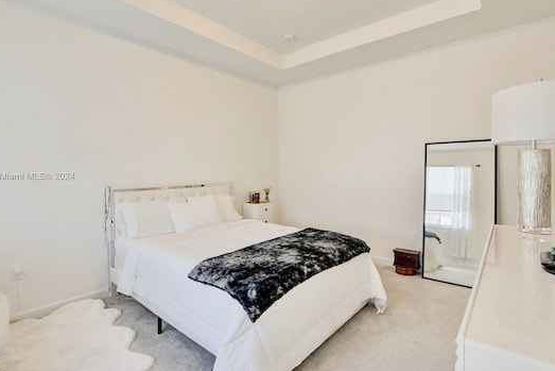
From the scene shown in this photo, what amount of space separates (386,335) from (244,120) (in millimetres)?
3278

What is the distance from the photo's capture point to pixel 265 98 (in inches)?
188

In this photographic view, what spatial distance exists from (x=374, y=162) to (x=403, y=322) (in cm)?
205

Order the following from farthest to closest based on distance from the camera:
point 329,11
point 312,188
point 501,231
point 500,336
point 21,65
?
1. point 312,188
2. point 329,11
3. point 21,65
4. point 501,231
5. point 500,336

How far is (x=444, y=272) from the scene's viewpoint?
3345 mm

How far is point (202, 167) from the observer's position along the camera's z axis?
3.88 m

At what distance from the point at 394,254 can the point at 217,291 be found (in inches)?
103

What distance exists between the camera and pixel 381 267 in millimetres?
3808

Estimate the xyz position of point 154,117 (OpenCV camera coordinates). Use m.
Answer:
(-1.40, -0.78, 3.36)

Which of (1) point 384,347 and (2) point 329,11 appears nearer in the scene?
(1) point 384,347

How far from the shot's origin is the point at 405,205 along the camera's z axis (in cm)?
369

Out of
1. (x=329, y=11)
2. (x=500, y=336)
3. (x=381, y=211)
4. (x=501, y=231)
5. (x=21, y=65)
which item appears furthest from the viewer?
(x=381, y=211)

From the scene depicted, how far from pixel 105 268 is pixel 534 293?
3358 millimetres

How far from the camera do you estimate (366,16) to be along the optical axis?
3048 mm

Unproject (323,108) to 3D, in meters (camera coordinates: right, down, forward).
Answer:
(0.68, -1.14, 4.37)

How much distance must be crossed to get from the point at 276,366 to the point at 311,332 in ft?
1.21

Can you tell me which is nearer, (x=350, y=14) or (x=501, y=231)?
(x=501, y=231)

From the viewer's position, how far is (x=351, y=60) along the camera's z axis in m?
3.73

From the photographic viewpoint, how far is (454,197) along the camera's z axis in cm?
330

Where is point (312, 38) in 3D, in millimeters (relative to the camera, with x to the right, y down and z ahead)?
(427, -1788, 3562)

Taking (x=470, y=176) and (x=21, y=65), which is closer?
(x=21, y=65)

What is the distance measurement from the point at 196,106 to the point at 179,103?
0.80 ft

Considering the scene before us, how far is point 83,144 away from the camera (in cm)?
286
